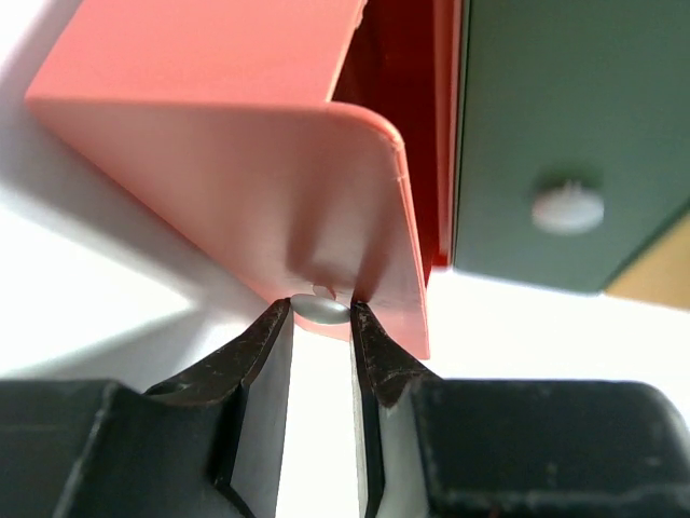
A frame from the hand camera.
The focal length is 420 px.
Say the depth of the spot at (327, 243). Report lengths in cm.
About 10.4 centimetres.

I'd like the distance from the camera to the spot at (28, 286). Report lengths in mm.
About 89 millimetres.

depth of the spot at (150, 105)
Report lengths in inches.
About 2.7 inches.

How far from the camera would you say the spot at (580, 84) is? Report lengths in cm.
About 10.0 centimetres.

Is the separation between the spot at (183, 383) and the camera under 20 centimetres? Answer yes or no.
Yes.

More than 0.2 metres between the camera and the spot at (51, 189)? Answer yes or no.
No.

